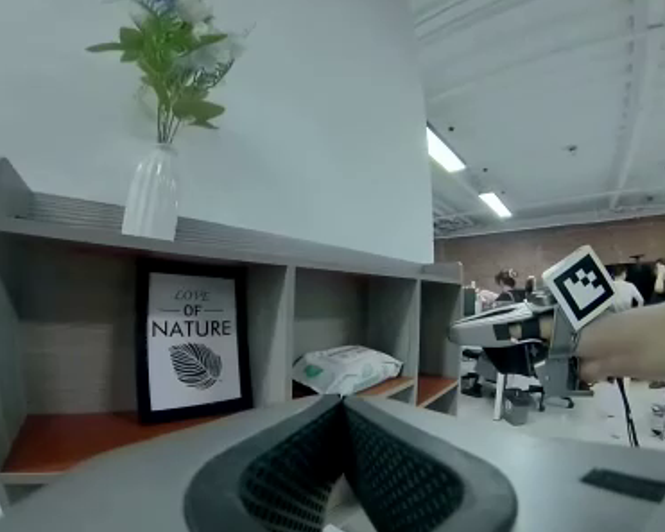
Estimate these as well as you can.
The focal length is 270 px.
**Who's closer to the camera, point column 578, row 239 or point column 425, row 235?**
Point column 425, row 235.

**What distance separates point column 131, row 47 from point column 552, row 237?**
Approximately 583.5 cm.

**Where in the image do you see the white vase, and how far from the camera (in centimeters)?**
column 153, row 194, 27.4 cm

